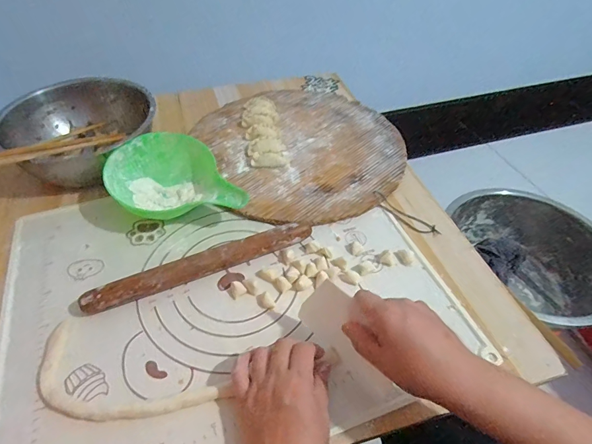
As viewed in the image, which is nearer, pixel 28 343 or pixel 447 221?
pixel 28 343

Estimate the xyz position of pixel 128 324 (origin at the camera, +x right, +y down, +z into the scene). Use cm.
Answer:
(-18.6, 11.4, 41.6)

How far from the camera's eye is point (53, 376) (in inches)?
14.59

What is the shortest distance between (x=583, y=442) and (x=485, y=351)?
5.78 inches

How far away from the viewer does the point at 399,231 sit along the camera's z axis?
1.716 feet

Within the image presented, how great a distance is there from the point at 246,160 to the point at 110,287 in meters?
0.278

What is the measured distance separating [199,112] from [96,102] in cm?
17.7

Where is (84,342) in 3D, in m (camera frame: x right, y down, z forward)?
(-0.226, 0.129, 0.399)

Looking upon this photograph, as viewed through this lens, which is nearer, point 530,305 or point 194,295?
point 194,295

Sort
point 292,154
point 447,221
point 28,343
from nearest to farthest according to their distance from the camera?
point 28,343 → point 447,221 → point 292,154

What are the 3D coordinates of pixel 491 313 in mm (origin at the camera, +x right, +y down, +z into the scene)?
(226, 105, 443)

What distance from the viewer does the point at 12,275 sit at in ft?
1.483

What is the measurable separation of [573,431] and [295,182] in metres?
0.413

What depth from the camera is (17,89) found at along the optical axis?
939 millimetres

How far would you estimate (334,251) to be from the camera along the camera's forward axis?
495mm

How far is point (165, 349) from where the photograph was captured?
401 millimetres

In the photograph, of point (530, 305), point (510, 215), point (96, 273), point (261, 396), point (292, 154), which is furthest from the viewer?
point (510, 215)

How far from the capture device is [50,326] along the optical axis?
1.338 feet

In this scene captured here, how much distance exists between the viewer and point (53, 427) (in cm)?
34.2

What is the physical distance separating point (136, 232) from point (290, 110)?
0.364 m

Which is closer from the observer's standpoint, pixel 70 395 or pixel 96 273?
pixel 70 395

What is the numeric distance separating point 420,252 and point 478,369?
21.4cm

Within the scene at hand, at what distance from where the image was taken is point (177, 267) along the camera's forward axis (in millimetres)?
441
